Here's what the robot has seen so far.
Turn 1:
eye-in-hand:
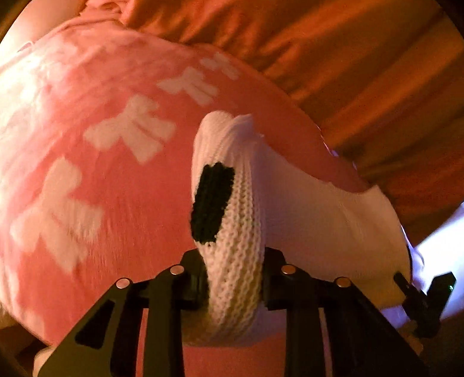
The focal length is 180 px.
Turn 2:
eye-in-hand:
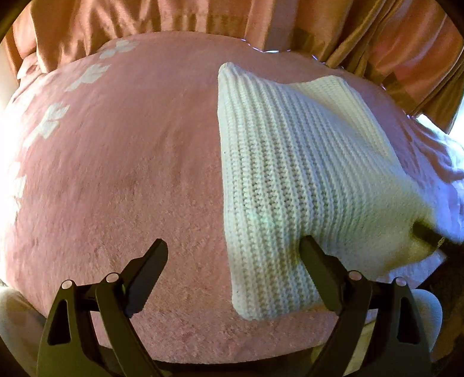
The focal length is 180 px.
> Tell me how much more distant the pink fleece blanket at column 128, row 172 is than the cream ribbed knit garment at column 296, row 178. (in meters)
about 0.064 m
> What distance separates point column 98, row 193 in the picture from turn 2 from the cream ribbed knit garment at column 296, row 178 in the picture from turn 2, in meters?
about 0.189 m
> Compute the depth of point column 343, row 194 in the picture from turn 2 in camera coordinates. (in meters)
about 0.111 m
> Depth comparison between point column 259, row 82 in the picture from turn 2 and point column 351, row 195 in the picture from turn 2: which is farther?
point column 259, row 82 in the picture from turn 2
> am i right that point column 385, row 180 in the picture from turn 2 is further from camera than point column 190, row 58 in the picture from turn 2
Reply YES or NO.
NO
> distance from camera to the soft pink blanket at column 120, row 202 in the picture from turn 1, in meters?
about 0.160 m
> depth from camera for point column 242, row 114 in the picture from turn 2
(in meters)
about 0.136 m
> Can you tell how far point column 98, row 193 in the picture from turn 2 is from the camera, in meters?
about 0.159 m
